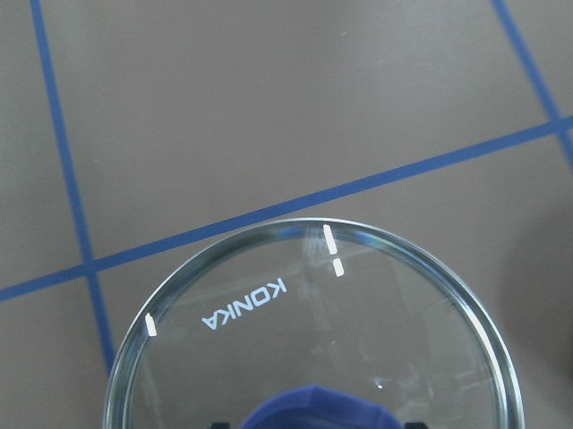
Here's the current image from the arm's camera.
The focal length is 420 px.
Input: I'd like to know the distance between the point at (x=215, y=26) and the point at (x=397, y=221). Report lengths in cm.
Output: ~23.4 cm
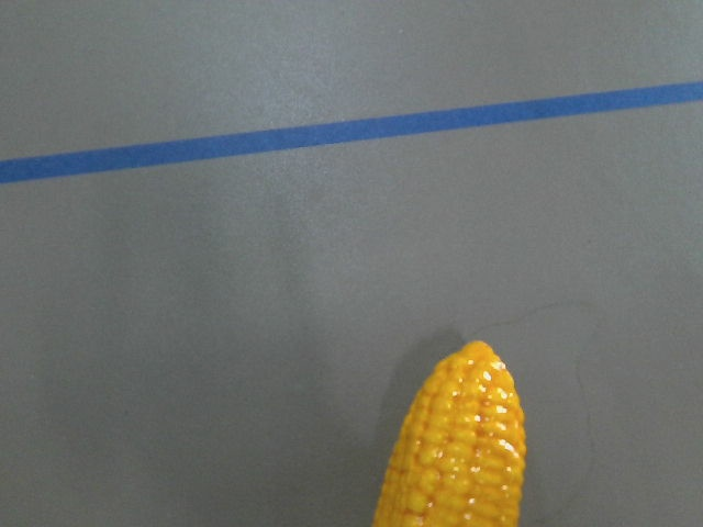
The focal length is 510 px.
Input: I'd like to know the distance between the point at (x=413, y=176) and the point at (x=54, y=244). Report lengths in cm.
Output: ~14.5 cm
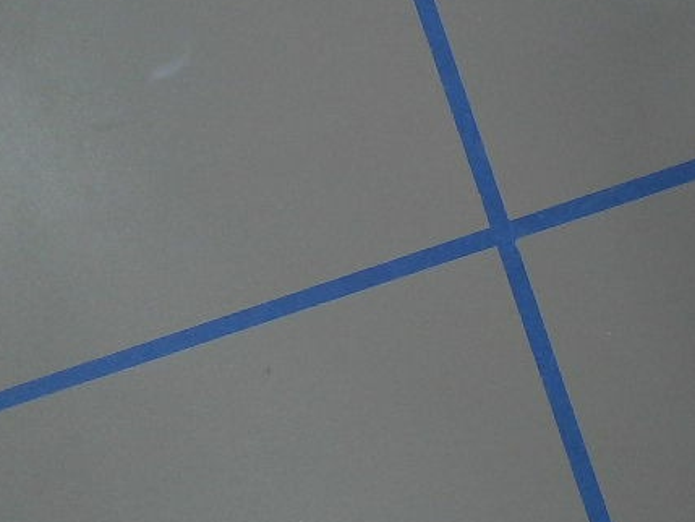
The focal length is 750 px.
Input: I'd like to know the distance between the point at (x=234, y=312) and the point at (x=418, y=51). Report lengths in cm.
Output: ~17.0 cm
